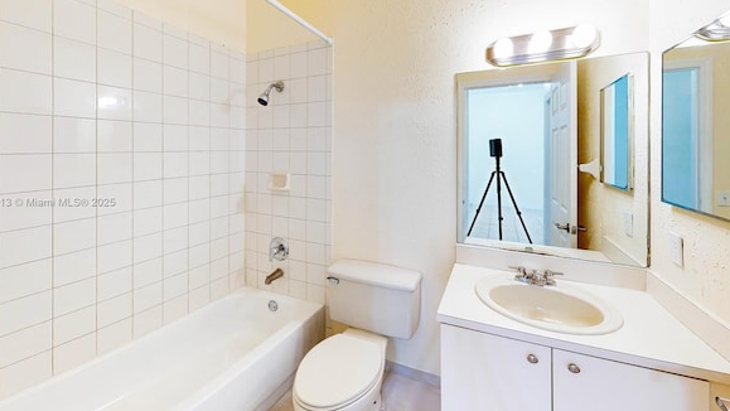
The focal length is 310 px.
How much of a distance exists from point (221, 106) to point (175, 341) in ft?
4.88

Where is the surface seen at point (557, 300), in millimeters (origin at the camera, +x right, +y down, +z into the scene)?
(816, 404, 1363)

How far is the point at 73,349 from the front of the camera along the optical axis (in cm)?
143

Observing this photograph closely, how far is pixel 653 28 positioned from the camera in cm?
128

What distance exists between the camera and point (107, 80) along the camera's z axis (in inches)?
58.6

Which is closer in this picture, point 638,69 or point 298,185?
point 638,69

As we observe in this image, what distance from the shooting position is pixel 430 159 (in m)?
1.73

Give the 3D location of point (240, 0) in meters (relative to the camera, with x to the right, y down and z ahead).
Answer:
(-0.89, -1.45, 2.19)

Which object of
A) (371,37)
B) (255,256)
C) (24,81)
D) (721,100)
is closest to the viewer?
(721,100)

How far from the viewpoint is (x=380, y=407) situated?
1.67 meters

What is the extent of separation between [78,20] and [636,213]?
8.49ft

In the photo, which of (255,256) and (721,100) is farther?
(255,256)

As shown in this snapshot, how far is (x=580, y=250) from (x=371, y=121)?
1240mm

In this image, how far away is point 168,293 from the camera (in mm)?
1817

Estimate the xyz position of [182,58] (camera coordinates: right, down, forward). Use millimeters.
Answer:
(-1082, -868, 1817)

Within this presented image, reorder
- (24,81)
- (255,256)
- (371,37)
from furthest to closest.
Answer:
(255,256) → (371,37) → (24,81)

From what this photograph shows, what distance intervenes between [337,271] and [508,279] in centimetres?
89

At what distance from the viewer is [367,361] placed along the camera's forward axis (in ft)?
4.89

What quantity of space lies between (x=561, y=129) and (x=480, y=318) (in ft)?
3.12

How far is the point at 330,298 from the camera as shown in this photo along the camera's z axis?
6.07ft

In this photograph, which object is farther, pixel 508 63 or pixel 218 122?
pixel 218 122

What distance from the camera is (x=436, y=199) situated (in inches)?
68.0

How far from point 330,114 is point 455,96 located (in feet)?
2.45
